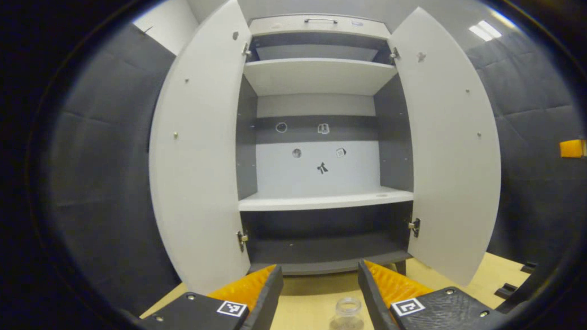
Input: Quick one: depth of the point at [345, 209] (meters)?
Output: Roughly 0.654m from the viewpoint.
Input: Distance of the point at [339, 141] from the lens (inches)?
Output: Roughly 27.3in.
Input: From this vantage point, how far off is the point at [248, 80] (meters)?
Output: The camera is 0.564m from the point at [248, 80].
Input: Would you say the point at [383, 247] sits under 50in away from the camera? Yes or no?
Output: Yes.
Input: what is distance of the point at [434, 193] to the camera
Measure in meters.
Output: Roughly 0.316m.
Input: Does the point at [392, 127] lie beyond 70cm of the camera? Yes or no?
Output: No.
